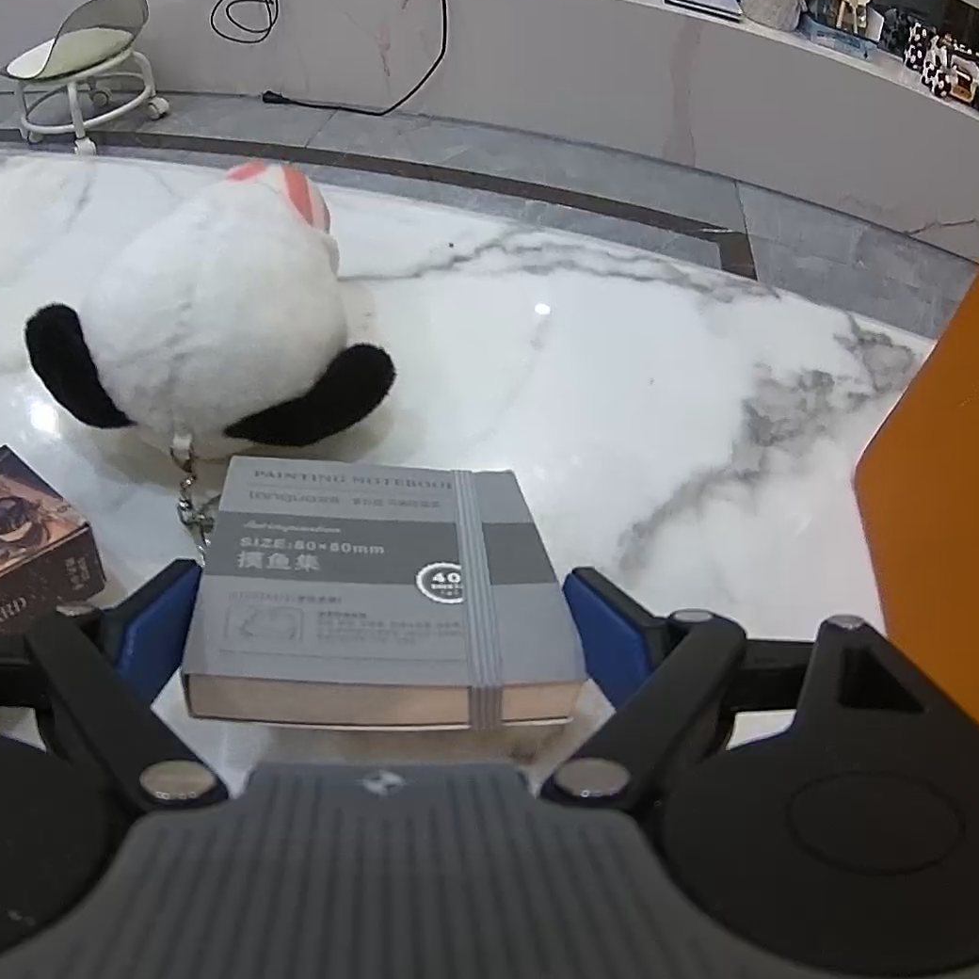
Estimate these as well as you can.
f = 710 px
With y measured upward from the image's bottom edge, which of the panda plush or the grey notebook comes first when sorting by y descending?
the panda plush
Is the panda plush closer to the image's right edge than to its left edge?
no
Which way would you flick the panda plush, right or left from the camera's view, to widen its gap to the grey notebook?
left
